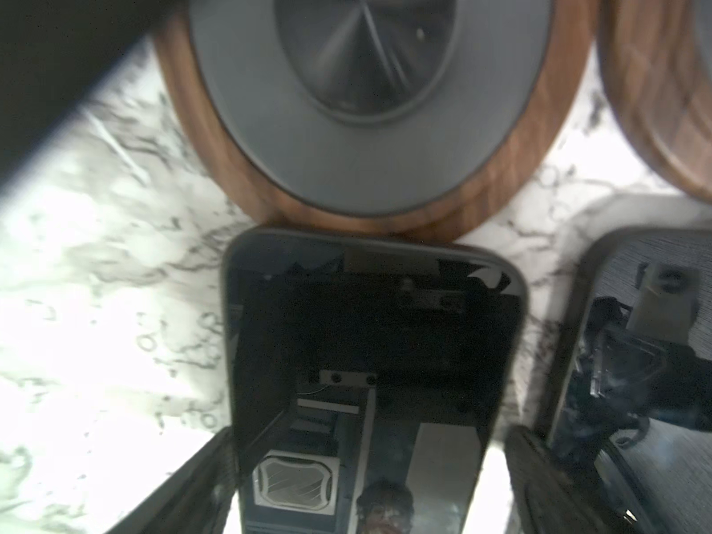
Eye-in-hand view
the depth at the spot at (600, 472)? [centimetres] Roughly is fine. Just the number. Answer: 8
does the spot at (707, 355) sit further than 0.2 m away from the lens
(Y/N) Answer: N
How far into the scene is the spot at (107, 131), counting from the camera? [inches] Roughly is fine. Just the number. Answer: 3
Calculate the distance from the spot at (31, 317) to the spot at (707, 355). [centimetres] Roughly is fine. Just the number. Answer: 19
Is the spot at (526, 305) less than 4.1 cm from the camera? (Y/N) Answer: N
